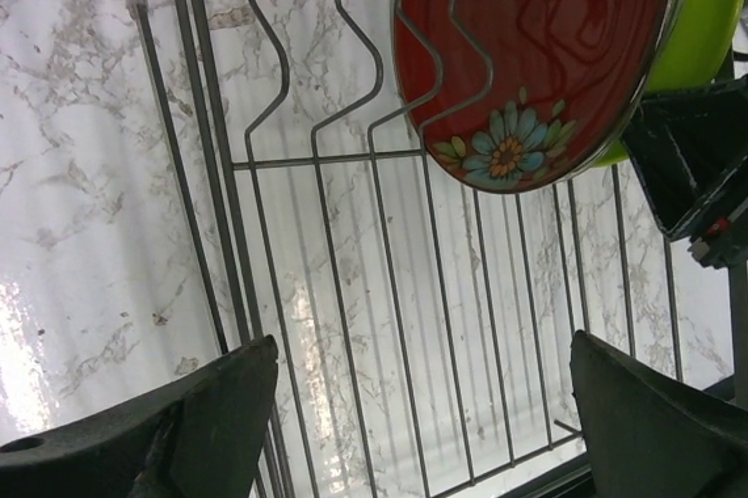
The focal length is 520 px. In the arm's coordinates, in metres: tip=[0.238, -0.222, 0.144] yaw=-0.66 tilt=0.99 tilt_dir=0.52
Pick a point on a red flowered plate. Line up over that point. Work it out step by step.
Red flowered plate: at (525, 60)
Where the gripper would land: (294, 322)
Gap right in the image ≈ 0.077 m
Gap up in the image ≈ 0.116 m
Image right, in the arm's axes = (cos(yaw), sin(yaw)) = (cos(-0.66), sin(-0.66)) = (0.790, -0.613)
Image up, in the arm's axes = (-sin(yaw), cos(yaw)) = (0.613, 0.790)
Move = gap right × image right + gap up × image up = 0.077 × (0.790, -0.613) + 0.116 × (0.613, 0.790) = (0.132, 0.044) m
Goal = tip + move = (0.238, -0.222) + (0.132, 0.044) = (0.370, -0.178) m
Distance to move = √(0.132² + 0.044²) = 0.139 m
Already lined up (within 0.02 m)? 0.139 ≥ 0.02, so no
